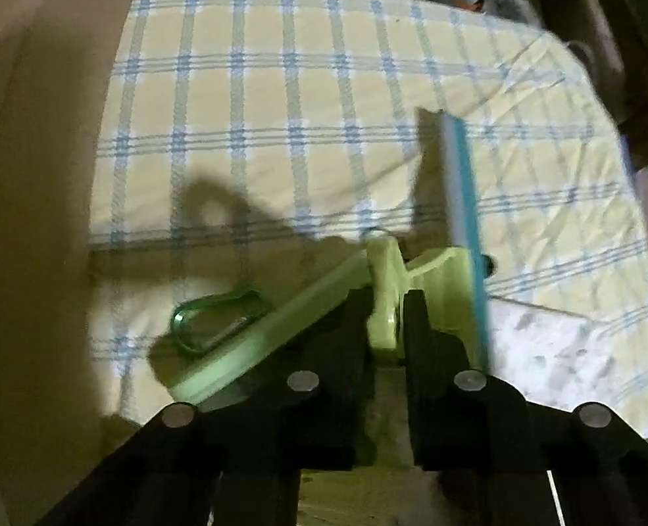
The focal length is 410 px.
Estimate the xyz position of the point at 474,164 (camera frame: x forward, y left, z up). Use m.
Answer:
(0.213, -0.085, 0.055)

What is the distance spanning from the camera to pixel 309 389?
0.08 meters

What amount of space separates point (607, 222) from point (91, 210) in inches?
12.14

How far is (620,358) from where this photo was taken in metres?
0.21

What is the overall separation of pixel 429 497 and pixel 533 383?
0.09 metres

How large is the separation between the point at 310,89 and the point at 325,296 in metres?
0.11

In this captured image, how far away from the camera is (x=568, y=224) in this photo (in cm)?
22.1

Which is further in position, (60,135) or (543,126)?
(543,126)

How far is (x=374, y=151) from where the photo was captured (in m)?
0.20

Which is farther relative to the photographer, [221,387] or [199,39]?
[199,39]

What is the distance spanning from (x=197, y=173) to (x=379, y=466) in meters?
0.15

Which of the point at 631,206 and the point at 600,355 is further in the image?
the point at 631,206

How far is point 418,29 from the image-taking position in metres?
0.22

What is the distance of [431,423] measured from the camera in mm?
76

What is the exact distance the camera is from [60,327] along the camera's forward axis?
121mm

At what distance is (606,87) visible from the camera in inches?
15.67

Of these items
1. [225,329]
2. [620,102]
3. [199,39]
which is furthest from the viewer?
[620,102]

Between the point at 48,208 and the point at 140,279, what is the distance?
2.30 inches

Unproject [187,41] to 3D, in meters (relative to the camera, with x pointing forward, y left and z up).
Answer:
(0.189, 0.079, 0.116)

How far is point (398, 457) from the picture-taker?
138mm

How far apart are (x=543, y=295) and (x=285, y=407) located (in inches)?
7.30

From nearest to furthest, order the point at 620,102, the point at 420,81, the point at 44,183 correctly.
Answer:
the point at 44,183 < the point at 420,81 < the point at 620,102

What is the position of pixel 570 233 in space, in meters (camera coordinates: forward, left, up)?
(0.219, -0.152, 0.014)
